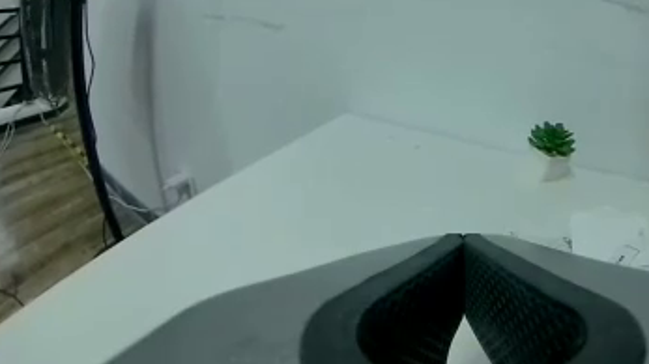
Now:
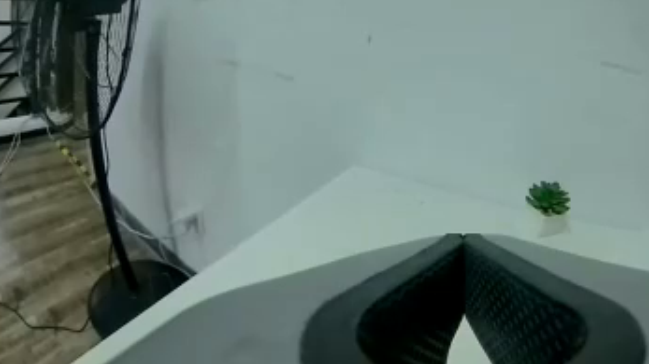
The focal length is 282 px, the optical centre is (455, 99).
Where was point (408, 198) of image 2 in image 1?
[402, 142]
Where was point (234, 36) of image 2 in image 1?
out of view
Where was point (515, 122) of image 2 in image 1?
[514, 60]
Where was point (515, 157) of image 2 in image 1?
[514, 98]
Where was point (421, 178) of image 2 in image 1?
[416, 123]
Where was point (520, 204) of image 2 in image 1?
[522, 147]
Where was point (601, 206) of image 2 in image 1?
[605, 151]
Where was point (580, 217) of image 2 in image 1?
[585, 165]
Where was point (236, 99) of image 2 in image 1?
[223, 54]
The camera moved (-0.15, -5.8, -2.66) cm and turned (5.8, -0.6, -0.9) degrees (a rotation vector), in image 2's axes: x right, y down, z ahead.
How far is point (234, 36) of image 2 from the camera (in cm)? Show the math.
Same point in image 1: out of view, so can't triangulate
Depth ≈ 56.9 cm
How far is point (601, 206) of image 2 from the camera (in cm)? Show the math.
Same point in image 1: (605, 151)
Lens distortion: too large to triangulate
Depth ≈ 48.7 cm
